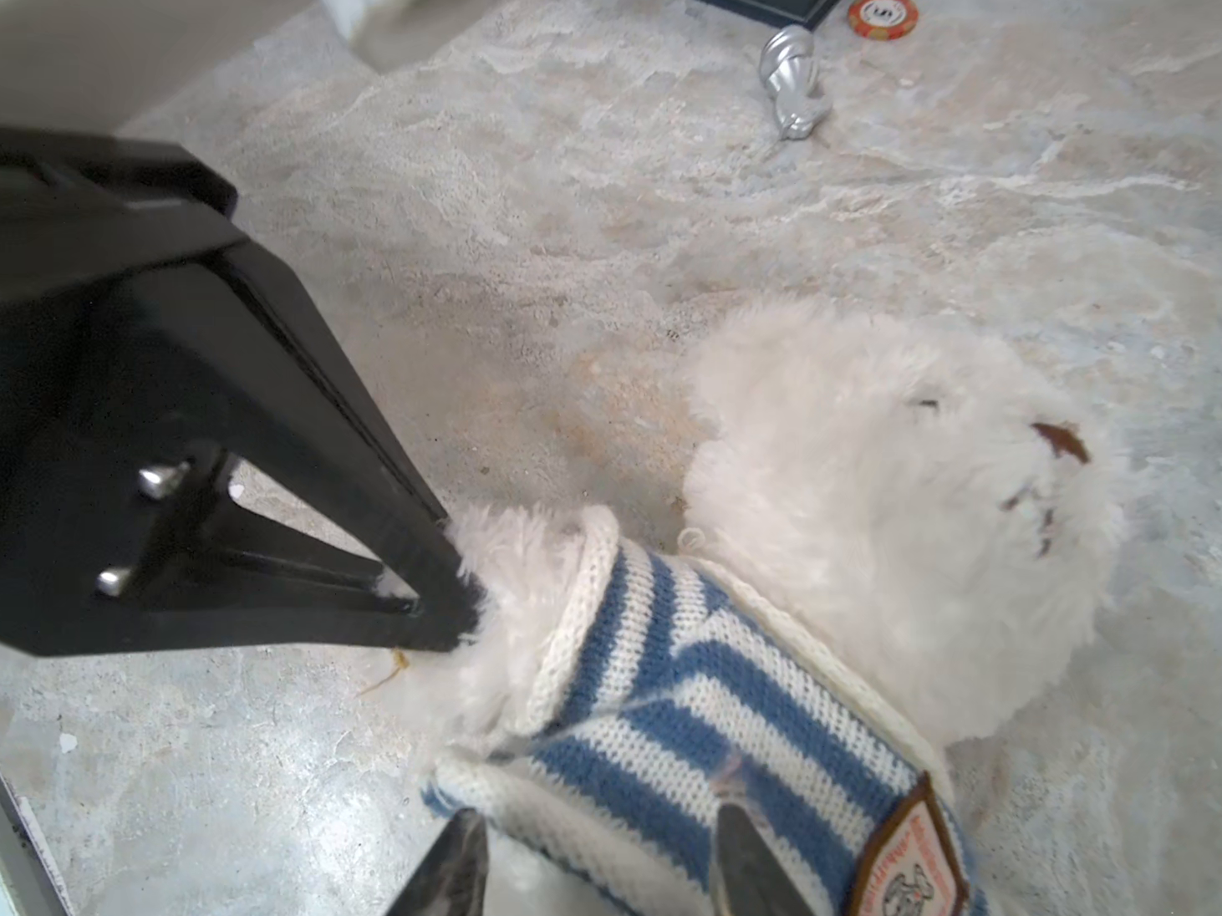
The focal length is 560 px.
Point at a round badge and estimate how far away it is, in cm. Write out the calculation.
Position in the image: (874, 18)
Edge pixels: (847, 16), (918, 16)
Apparent size = 918 - 847 = 71 px
Actual size ≈ 4.1 cm
Distance = focal length × actual size / apparent size = 560 × 4.1 / 71 = 32.3 cm
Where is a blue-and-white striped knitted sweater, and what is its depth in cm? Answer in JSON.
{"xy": [674, 694], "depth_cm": 11.6}
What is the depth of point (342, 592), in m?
0.12
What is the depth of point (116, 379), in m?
0.08
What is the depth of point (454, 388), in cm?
27.1
